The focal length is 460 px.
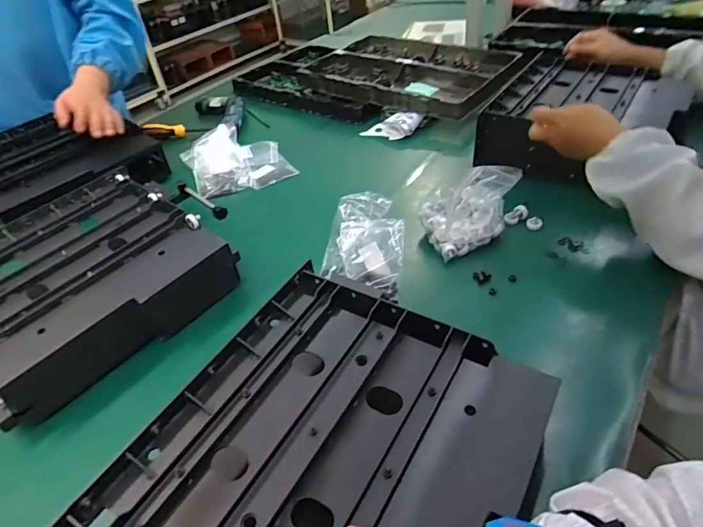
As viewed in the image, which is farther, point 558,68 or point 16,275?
point 558,68

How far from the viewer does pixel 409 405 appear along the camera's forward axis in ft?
1.370

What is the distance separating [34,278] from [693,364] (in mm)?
977

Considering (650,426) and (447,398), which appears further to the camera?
(650,426)

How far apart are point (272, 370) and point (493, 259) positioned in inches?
15.03

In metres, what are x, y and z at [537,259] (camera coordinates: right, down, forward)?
(0.265, -0.006, 0.662)

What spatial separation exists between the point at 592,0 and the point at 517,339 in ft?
4.908

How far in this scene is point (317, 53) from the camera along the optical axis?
1457 mm

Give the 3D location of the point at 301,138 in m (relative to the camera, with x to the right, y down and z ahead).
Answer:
(-0.121, -0.305, 1.131)

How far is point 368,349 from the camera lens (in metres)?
0.476

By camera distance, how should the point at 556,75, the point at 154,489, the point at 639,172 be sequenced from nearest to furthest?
the point at 154,489 < the point at 639,172 < the point at 556,75

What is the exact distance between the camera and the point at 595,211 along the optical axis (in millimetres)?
668

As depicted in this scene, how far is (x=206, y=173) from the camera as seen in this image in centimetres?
97.0

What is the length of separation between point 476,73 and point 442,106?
0.601 ft

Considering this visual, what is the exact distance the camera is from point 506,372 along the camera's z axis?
44.3 centimetres

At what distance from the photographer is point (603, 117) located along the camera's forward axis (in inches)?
22.11

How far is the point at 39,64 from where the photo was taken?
102.4 cm

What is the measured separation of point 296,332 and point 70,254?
0.395 m

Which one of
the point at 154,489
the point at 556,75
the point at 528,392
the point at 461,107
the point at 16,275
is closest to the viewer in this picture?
the point at 154,489

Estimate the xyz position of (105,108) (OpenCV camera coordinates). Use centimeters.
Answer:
(-48.4, -30.6, 91.5)

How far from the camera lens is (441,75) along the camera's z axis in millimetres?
1135

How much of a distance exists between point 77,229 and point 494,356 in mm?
638

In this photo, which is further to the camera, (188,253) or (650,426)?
(650,426)
